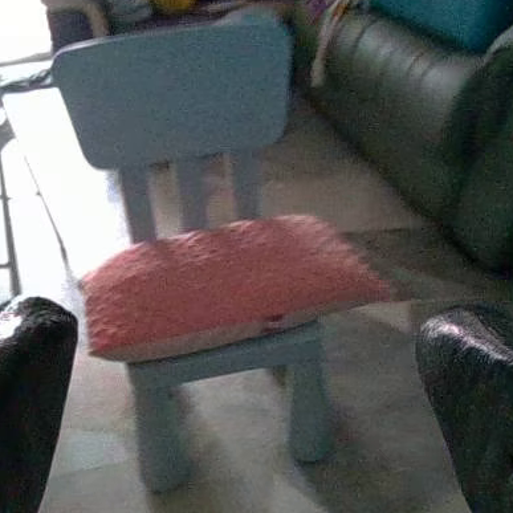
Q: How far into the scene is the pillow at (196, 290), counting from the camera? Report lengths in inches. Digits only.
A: 29.3
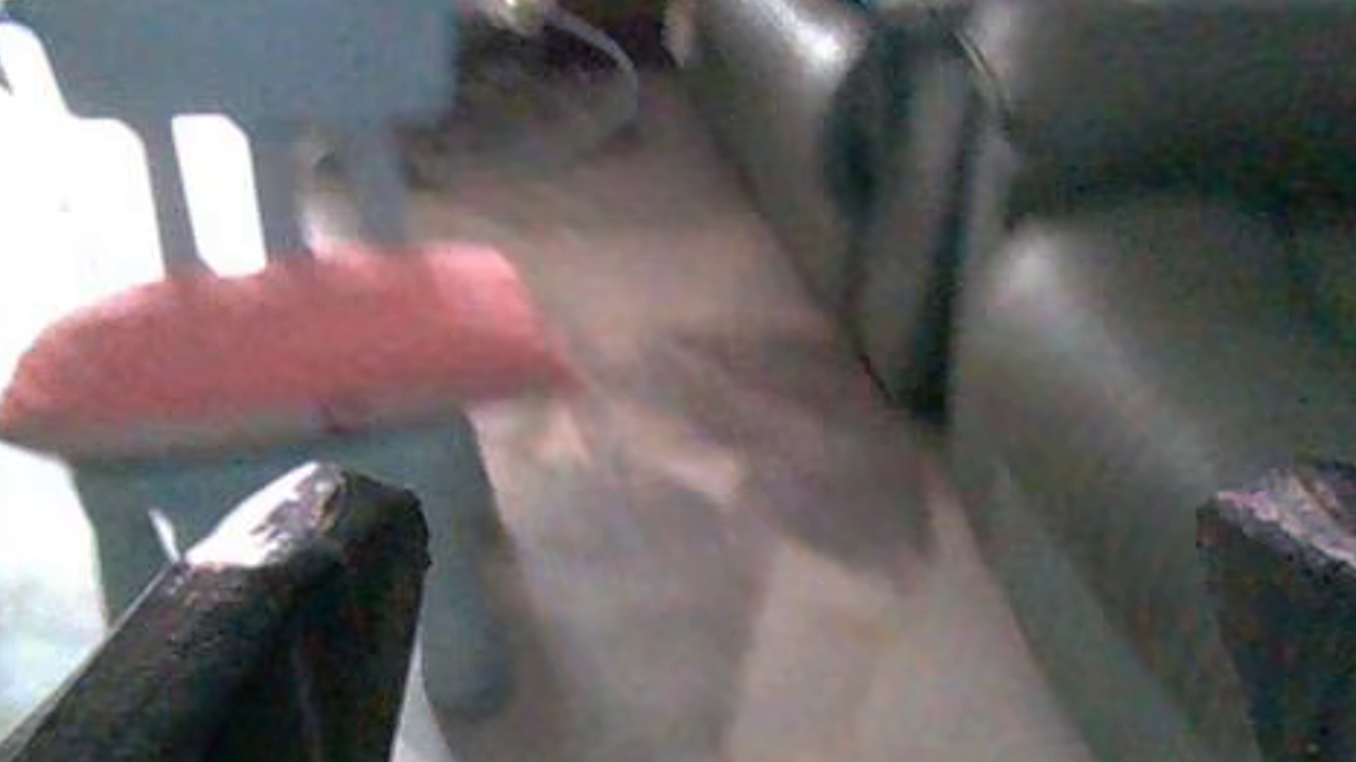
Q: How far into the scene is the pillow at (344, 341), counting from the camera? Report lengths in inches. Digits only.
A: 36.4
